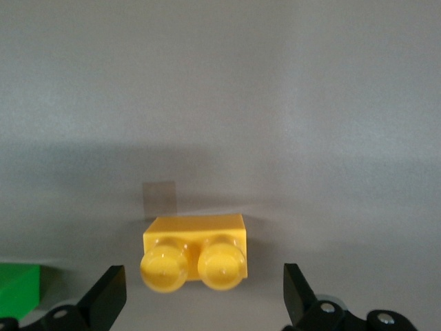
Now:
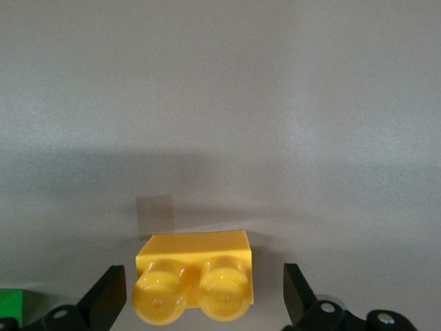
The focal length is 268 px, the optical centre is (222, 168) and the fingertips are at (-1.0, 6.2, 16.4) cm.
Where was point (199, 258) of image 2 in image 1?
[200, 236]
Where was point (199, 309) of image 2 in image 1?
[200, 280]
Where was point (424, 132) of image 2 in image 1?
[406, 126]
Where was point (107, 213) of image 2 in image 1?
[116, 196]
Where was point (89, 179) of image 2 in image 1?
[100, 165]
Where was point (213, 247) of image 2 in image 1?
[212, 227]
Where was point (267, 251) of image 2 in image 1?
[262, 233]
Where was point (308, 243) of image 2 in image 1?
[300, 228]
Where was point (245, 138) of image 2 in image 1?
[242, 130]
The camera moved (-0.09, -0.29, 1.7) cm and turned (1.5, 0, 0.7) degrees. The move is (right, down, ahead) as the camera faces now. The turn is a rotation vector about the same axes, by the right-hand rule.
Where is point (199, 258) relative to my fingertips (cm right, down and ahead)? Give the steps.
Same point in image 1: (200, 236)
Lens distortion: small
With the camera's turn undone = (200, 236) rotated by (-1.5, 0, -0.7) degrees = (201, 244)
Disparity in y = 244 - 258 = -14 px
Pixels from centre = 244 - 168 = 76 px
Depth = (focal length * move down - pixels from centre * move ahead) / disparity = (268 * (-0.29) - 76 * 1.7) / (-14) = (-77.72 - 129.2) / (-14) = -206.92 / (-14) = 14.8 cm
Right of the camera = (x - centre x) * depth / focal length = (199 - 222) * 14.8 / 268 = -1.3 cm
Down from the camera = (y - centre y) * depth / focal length = (258 - 168) * 14.8 / 268 = 5.0 cm
From the fingertips = (right, down, depth) - fingertips = (-1.3, 5.0, 14.8) - (-1.0, 6.2, 16.4) = (-0.3, -1.2, -1.6) cm
Is that point where the fingertips would close? maybe
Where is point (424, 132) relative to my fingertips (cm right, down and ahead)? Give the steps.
Same point in image 1: (406, 126)
Lens distortion: small
With the camera's turn undone = (406, 126) rotated by (-1.5, 0, -0.7) degrees = (405, 131)
Disparity in x = 405 - 424 = -19 px
Pixels from centre = 405 - 222 = 183 px
Depth = (focal length * move right - pixels from centre * move ahead) / disparity = (268 * (-0.09) - 183 * 1.7) / (-19) = (-24.12 - 311.1) / (-19) = -335.22 / (-19) = 17.6 cm
Right of the camera = (x - centre x) * depth / focal length = (424 - 222) * 17.6 / 268 = 13.3 cm
Down from the camera = (y - centre y) * depth / focal length = (132 - 168) * 17.6 / 268 = -2.4 cm
From the fingertips = (right, down, depth) - fingertips = (13.3, -2.4, 17.6) - (-1.0, 6.2, 16.4) = (14.3, -8.6, 1.2) cm
Is that point where the fingertips would close? no
